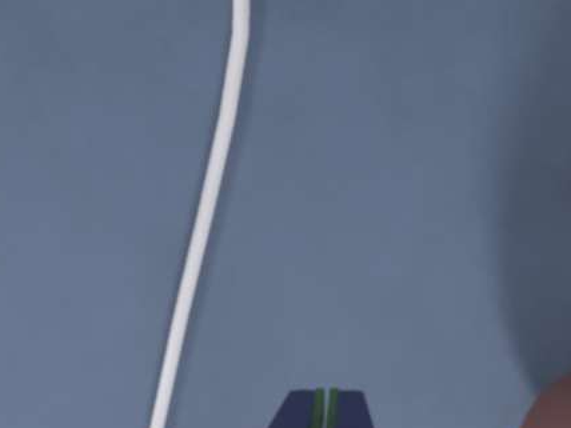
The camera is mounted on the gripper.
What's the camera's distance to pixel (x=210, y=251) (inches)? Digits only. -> 6.2
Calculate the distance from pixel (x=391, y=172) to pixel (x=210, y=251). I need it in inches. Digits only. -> 2.0
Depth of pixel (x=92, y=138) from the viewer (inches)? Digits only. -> 6.0
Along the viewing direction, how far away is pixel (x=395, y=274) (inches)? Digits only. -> 6.0
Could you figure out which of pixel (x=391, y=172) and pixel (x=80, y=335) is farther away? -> pixel (x=80, y=335)
